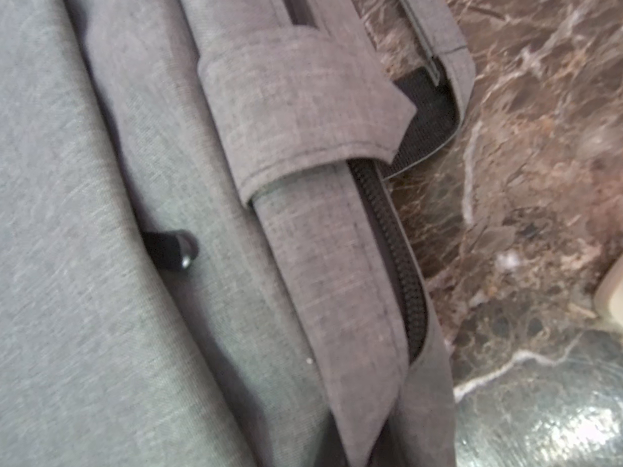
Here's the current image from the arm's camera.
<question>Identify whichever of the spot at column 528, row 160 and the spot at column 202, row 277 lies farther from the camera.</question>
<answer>Farther: the spot at column 528, row 160</answer>
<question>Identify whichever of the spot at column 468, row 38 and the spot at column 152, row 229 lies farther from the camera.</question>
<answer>Farther: the spot at column 468, row 38</answer>
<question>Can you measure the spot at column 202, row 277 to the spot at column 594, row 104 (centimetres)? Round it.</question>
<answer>Best guess: 15 centimeters.</answer>
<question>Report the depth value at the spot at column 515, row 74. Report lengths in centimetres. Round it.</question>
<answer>It's roughly 13 centimeters from the lens.</answer>
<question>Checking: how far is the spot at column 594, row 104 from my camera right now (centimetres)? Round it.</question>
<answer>Close to 12 centimeters.</answer>
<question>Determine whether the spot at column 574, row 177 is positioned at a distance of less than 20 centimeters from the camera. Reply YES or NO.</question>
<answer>YES</answer>
